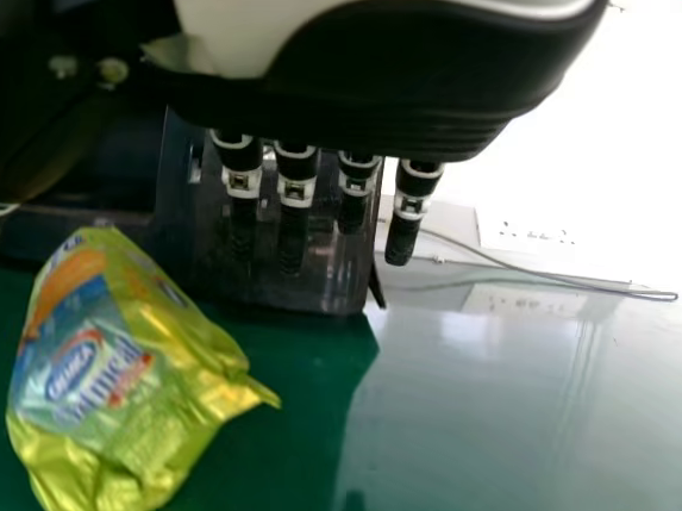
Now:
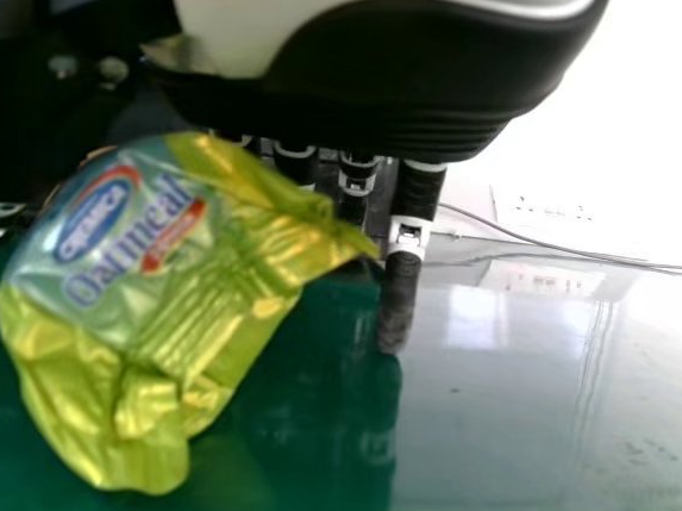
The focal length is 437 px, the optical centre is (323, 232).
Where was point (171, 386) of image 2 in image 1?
[134, 482]
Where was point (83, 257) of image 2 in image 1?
[67, 397]
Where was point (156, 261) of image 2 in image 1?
[119, 397]
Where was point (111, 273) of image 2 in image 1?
[87, 408]
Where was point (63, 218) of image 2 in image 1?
[49, 367]
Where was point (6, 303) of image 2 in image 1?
[14, 424]
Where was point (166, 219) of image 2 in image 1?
[124, 366]
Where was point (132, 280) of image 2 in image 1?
[103, 411]
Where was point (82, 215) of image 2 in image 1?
[63, 366]
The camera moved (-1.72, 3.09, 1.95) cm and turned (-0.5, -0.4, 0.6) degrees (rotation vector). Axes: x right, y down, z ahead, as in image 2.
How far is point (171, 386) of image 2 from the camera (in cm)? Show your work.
Same point in image 1: (134, 482)
Lens distortion: too large to triangulate
Depth ≈ 6.1 cm
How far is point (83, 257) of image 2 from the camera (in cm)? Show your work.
Same point in image 1: (67, 397)
Lens distortion: too large to triangulate
Depth ≈ 6.0 cm
